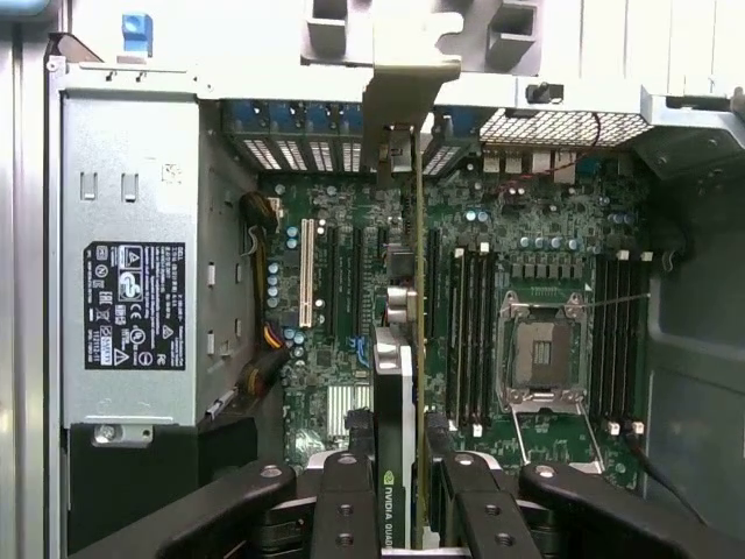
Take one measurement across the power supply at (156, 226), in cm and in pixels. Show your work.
Real size ≈ 16.5 cm
Endpoints: (155, 424), (158, 97)
Apparent size = √((158 − 155)² + (424 − 97)²) = 327 px
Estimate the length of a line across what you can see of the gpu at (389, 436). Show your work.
Real size ≈ 1.1 cm
Endpoints: (375, 437), (414, 435)
Apparent size = √((414 − 375)² + (437 − 435)²) = 39 px
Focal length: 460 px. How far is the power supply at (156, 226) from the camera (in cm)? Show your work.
Distance from the camera = focal length × real size ÷ apparent size = 460 × 16.5 ÷ 327 = 23.2 cm
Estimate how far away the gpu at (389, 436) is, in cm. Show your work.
Distance from the camera = focal length × real size ÷ apparent size = 460 × 1.1 ÷ 39 = 13.0 cm
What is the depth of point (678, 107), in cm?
25.0
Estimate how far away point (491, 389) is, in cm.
38.6
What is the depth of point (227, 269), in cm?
29.4
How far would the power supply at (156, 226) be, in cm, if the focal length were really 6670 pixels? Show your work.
Distance from the camera = focal length × real size ÷ apparent size = 6670 × 16.5 ÷ 327 = 336.6 cm
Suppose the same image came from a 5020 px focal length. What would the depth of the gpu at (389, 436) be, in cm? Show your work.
Distance from the camera = focal length × real size ÷ apparent size = 5020 × 1.1 ÷ 39 = 141.6 cm
